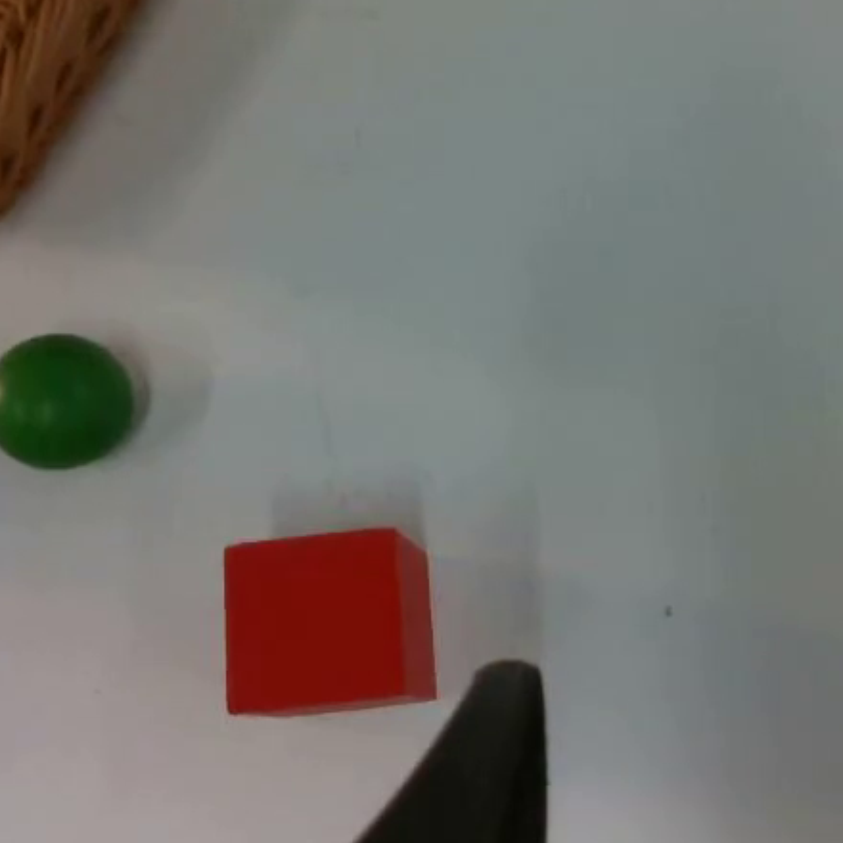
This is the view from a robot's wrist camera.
Q1. If the image is rotated 180 degrees, which side of the red cube at [326, 610] does the green ball end up on: left or right? Answer in JSON.
A1. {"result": "right"}

Q2. To approach the green ball from the side away from the red cube at [326, 610], do I come in from the right or left, in the camera view? Answer in JSON.
A2. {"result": "left"}

Q3. With pixel rows counted downward from the top edge, which has the smaller row number, the red cube at [326, 610] or the green ball? Answer in JSON.
A3. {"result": "the green ball"}

